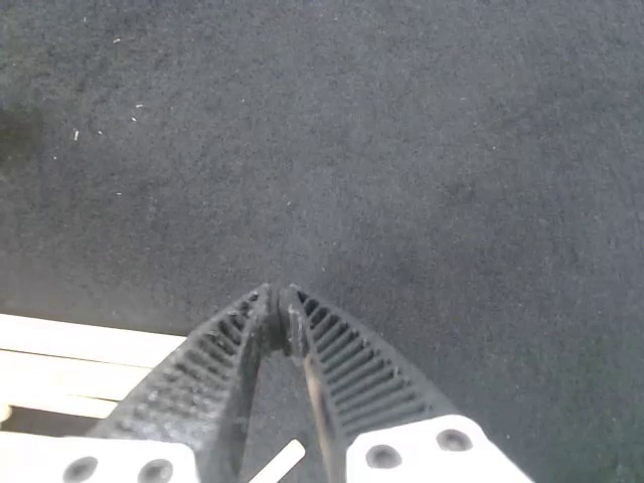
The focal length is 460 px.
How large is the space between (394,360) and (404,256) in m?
0.072

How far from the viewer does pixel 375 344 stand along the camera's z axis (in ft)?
0.337

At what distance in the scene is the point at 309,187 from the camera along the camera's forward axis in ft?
0.560

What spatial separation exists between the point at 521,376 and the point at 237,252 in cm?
10.8

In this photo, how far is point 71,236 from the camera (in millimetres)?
167

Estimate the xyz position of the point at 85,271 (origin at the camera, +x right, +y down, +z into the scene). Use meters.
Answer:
(-0.083, 0.013, 0.164)

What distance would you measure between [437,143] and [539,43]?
6.0 cm

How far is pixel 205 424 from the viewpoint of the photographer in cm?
8.3

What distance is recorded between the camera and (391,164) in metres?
0.172

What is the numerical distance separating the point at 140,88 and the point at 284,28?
0.061m

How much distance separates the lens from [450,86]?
178 mm

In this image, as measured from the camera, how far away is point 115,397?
0.153 metres

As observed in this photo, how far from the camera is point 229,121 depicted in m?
0.175

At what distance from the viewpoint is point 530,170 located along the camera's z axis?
172mm

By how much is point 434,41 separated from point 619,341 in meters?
0.130

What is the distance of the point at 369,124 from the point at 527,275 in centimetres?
8.0

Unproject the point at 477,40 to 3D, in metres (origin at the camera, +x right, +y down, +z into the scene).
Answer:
(0.064, -0.077, 0.182)

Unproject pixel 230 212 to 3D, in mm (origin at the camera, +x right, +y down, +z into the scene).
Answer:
(-32, -8, 169)
